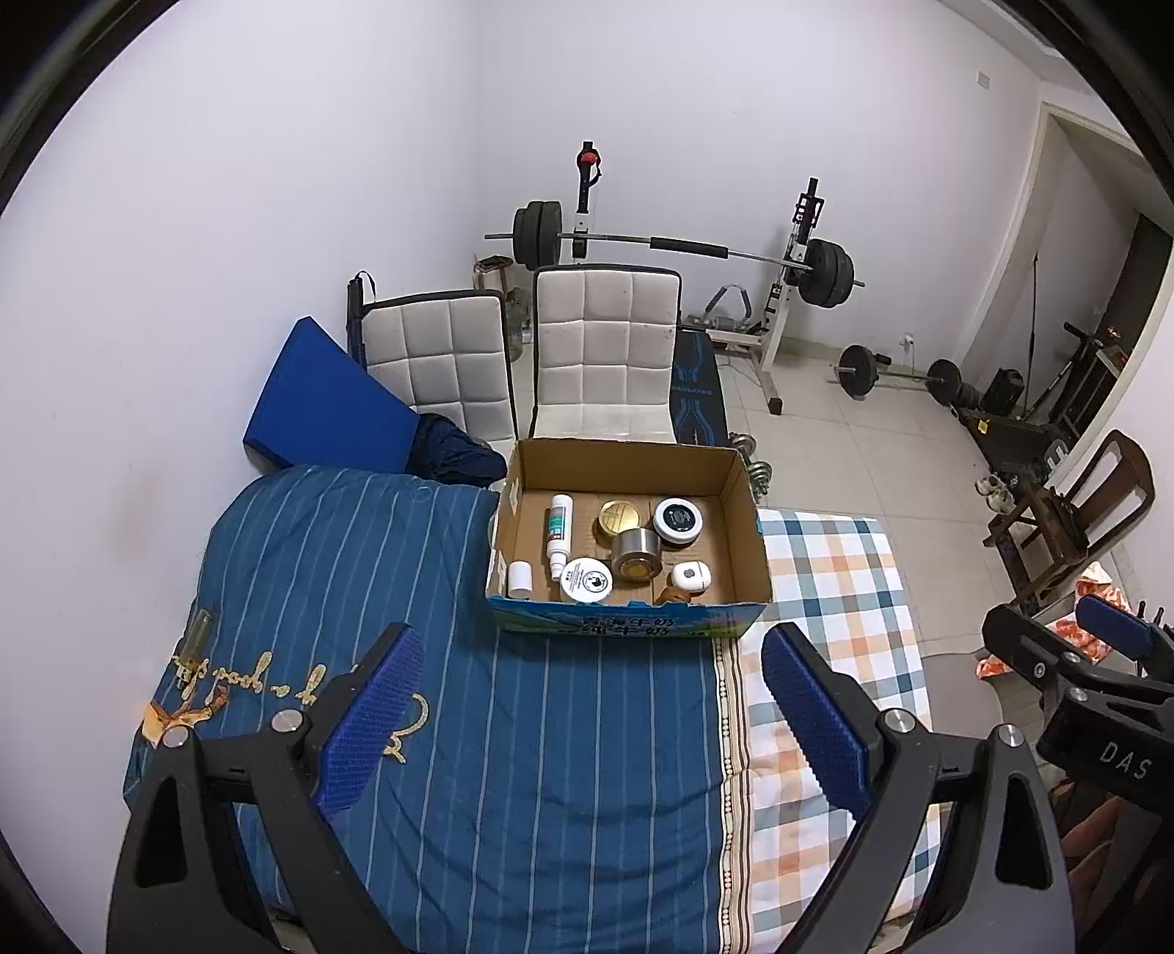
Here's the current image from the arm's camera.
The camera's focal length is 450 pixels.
A straight line from the small white case at (691, 574) to the white tube at (560, 531) would be 19.8 cm long.
A straight line from the blue striped cover at (558, 771) to the small white cylinder at (521, 579) would be 26.0 cm long.
A straight line from the gold tin at (618, 516) to the open cardboard box at (752, 514) would be 19.9 cm long.
A straight line from the white round lid at (585, 579) to the black-topped jar at (676, 519) would be 17.6 cm long.
